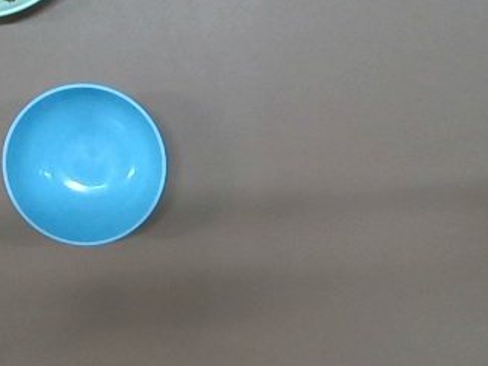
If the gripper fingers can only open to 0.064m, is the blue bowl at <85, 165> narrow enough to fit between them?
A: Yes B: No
B
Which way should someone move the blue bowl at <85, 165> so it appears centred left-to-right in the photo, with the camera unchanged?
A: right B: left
A
